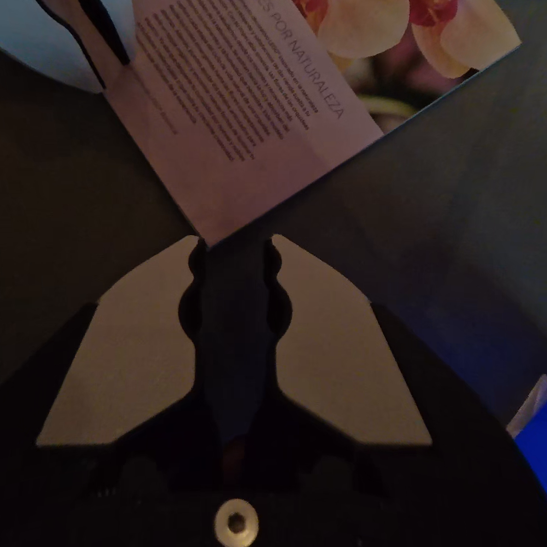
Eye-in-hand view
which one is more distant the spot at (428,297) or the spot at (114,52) the spot at (428,297)
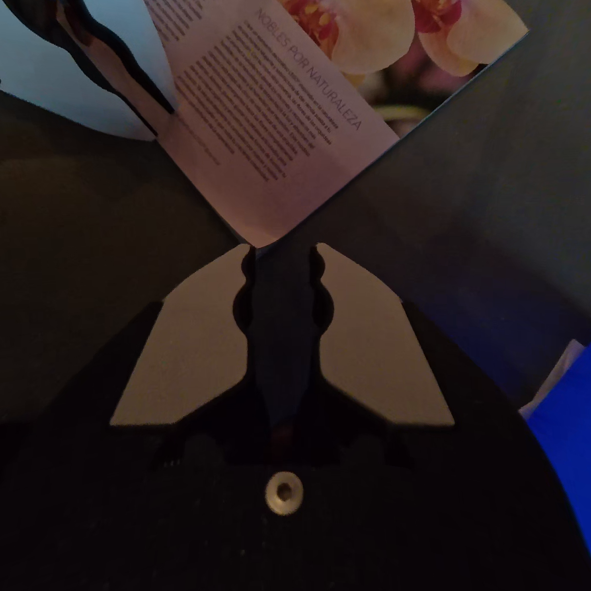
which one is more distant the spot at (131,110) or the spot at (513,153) the spot at (513,153)
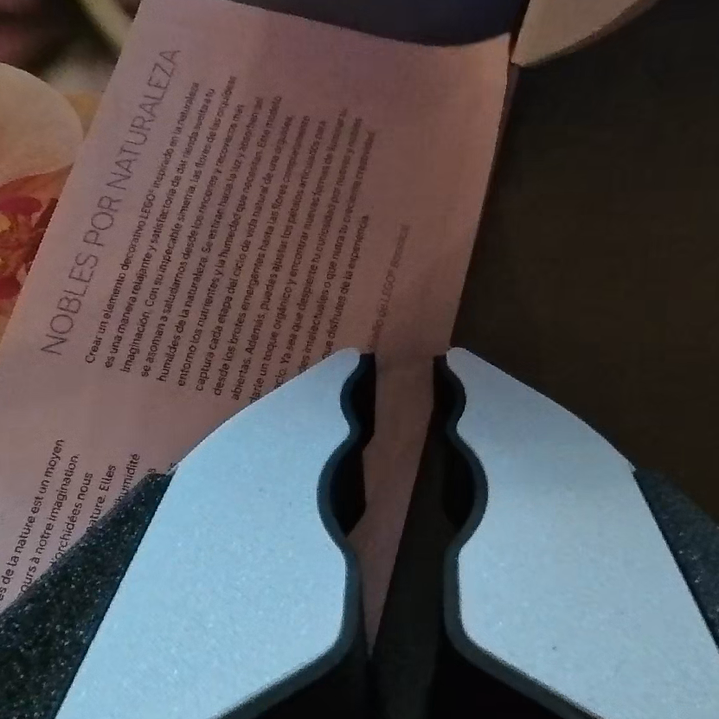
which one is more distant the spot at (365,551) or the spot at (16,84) the spot at (16,84)
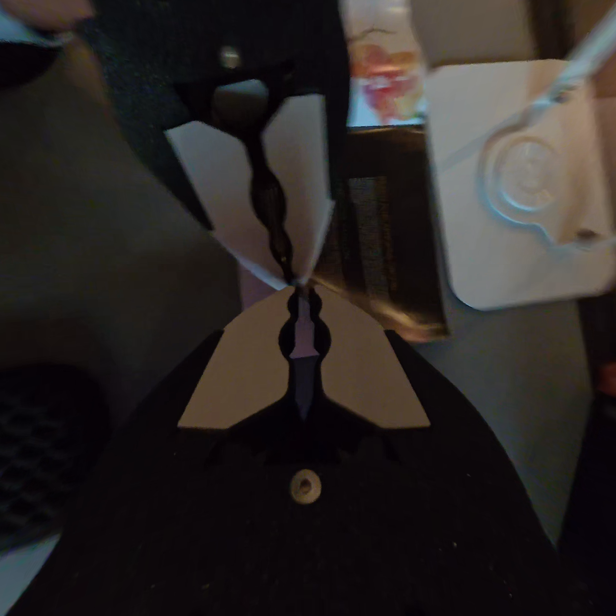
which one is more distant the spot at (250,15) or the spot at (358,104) the spot at (358,104)
